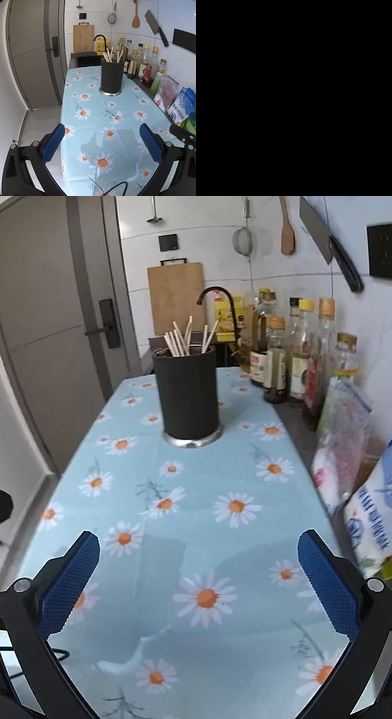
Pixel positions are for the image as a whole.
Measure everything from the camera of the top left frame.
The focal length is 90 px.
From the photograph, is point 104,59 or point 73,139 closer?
point 73,139

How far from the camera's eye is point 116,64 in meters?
0.353

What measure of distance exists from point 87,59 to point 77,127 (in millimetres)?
966

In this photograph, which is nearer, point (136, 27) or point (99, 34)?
point (136, 27)

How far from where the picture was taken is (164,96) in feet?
1.109

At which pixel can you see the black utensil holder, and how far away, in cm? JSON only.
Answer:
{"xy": [112, 76], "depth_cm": 38.9}

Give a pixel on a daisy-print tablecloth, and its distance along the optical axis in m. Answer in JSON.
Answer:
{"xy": [117, 105], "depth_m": 0.393}

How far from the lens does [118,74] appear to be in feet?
1.267

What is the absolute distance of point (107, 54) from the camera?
41.3 centimetres

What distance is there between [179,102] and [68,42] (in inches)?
47.96

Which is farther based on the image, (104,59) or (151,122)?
(104,59)

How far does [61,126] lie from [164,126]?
0.375 metres

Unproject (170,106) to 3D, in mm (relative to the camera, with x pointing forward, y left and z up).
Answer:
(328, -326, -38)

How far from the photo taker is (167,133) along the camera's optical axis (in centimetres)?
26.7

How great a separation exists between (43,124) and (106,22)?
1733 millimetres

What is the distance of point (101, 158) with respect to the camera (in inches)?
8.77

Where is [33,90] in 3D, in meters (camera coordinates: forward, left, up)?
(1.246, 1.041, 0.118)

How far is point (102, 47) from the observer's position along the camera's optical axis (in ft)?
3.400

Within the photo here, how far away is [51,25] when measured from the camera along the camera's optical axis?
0.773 m
